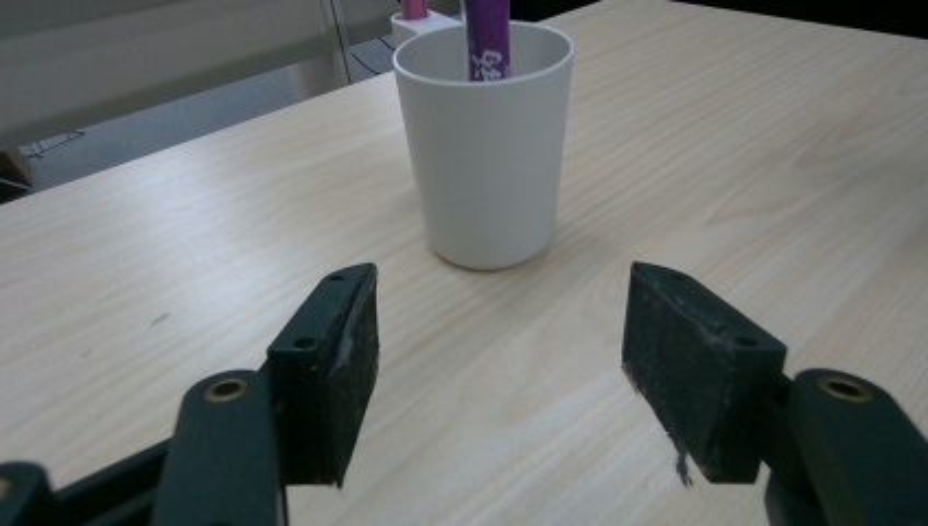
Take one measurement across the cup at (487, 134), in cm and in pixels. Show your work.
Actual size ~ 6.7 cm
Edge pixels: (406, 134), (563, 134)
Apparent size = 563 - 406 = 157 px
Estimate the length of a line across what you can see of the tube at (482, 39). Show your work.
Actual size ~ 1.6 cm
Edge pixels: (468, 40), (509, 39)
Apparent size = sqrt((509 - 468)**2 + (40 - 39)**2) = 41 px
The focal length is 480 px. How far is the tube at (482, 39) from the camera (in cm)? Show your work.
Depth = focal length * actual size / apparent size = 480 * 1.6 / 41 = 18.7 cm
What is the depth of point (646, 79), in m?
0.396
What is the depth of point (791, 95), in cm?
35.3
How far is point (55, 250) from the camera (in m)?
0.285
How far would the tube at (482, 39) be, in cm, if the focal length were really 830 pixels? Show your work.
Depth = focal length * actual size / apparent size = 830 * 1.6 / 41 = 32.4 cm
